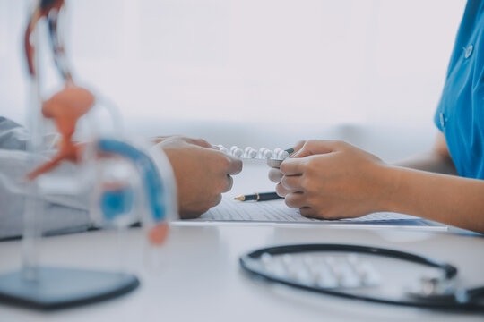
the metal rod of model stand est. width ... 0.9cm
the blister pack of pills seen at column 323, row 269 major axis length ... 8.3cm
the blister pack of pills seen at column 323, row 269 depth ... 50.5cm
